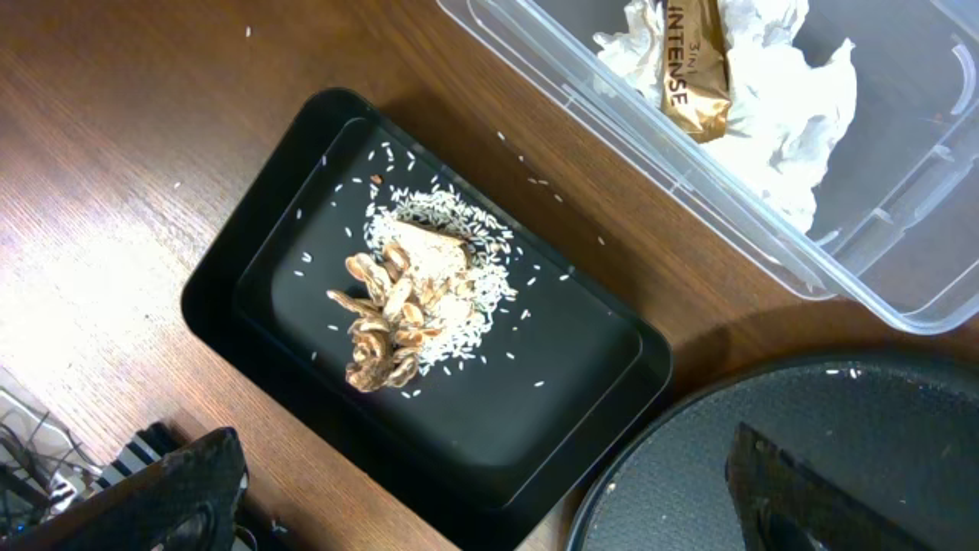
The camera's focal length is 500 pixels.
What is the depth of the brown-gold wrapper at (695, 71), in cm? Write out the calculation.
Real span ≈ 3.7 cm
Opposite edges: (661, 71), (727, 71)
Span in pixels = 727 − 661 = 66 px
Distance from the camera = focal length × real span ÷ span in pixels = 500 × 3.7 ÷ 66 = 28.0 cm
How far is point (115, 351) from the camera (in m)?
0.372
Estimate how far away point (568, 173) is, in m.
0.321
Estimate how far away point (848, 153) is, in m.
0.297
